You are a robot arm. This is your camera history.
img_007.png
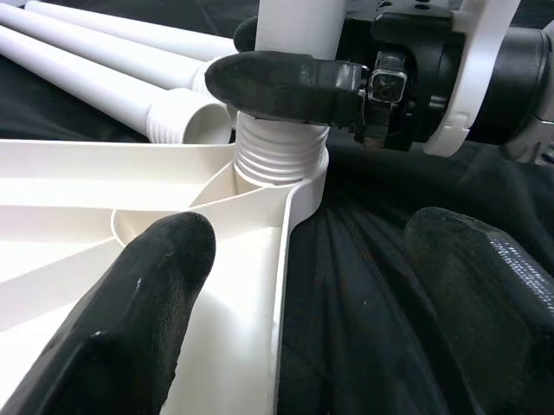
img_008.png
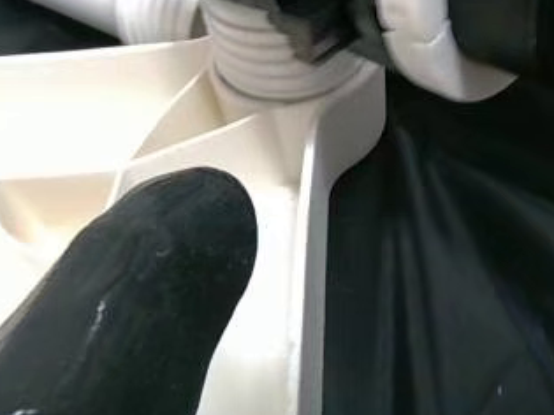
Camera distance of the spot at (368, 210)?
That's 7.3 inches.

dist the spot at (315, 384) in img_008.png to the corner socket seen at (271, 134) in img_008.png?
It's about 2.7 inches.

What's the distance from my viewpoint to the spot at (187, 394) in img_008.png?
It's 3.1 inches away.

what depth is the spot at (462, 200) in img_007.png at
7.9 inches from the camera.

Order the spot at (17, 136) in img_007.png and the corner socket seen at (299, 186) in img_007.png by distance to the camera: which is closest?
The corner socket seen at (299, 186) in img_007.png is closer to the camera.

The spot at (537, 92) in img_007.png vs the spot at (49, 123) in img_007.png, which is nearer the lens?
The spot at (537, 92) in img_007.png.

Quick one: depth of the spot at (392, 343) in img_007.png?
Close to 5.7 inches.

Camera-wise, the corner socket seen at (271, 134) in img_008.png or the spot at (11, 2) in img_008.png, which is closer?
The corner socket seen at (271, 134) in img_008.png is the nearer one.

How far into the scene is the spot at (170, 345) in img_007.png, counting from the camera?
Around 2.7 inches.

